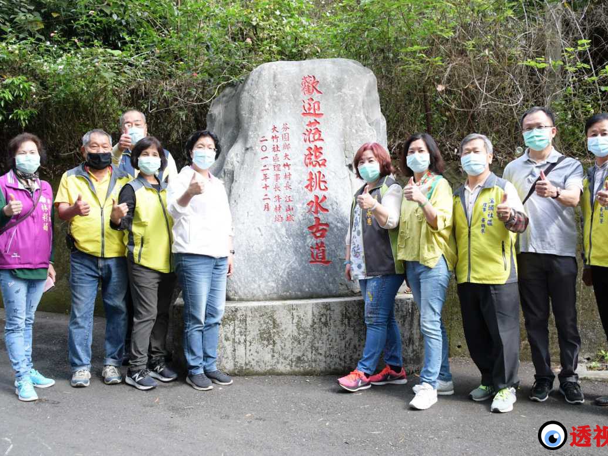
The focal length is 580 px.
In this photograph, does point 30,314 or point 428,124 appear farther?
point 428,124

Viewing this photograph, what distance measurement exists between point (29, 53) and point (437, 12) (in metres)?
4.48

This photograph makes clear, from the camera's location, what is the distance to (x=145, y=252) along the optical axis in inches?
155

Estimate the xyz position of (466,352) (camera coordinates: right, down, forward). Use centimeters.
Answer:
(145, 111, 516)

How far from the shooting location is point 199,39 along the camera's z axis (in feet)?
20.8

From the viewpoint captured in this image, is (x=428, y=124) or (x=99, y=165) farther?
(x=428, y=124)

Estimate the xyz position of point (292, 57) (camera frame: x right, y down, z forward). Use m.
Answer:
(-0.13, -1.93, 6.56)

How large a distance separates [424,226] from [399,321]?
101 centimetres

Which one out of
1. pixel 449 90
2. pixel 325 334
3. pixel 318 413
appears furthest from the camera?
pixel 449 90

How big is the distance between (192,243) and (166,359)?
128cm

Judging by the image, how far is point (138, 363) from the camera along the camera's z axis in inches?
157

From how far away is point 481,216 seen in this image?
358 centimetres

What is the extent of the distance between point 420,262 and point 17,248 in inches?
101

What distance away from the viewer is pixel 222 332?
4.31 metres

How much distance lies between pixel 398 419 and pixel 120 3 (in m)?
6.16

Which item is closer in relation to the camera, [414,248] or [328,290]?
[414,248]

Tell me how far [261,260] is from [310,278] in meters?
0.42

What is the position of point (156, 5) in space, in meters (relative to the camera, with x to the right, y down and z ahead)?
(-1.75, -2.66, 6.94)

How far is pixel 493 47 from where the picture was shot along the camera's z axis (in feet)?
18.6

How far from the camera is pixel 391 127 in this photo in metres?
5.97

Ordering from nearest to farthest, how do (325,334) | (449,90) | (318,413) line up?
1. (318,413)
2. (325,334)
3. (449,90)

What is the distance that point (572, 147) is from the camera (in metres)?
5.46

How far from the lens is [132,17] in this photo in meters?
7.24
